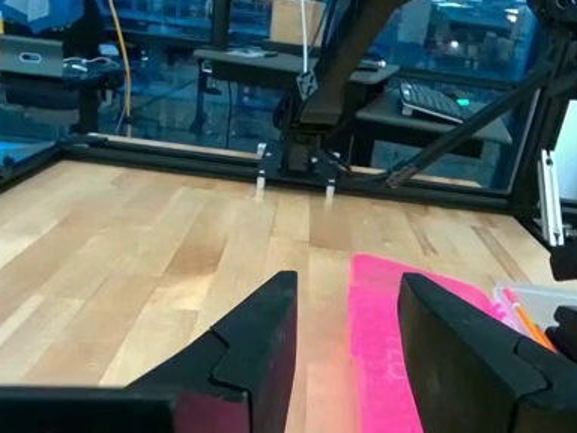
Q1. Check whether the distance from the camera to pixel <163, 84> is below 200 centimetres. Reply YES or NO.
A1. NO

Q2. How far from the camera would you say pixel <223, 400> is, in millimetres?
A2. 51 millimetres

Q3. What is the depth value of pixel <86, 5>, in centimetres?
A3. 281.5 centimetres

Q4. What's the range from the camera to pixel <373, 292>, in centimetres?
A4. 47.0 centimetres

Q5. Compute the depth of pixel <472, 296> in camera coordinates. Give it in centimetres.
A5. 48.4 centimetres

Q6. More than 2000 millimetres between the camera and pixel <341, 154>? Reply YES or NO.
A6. NO

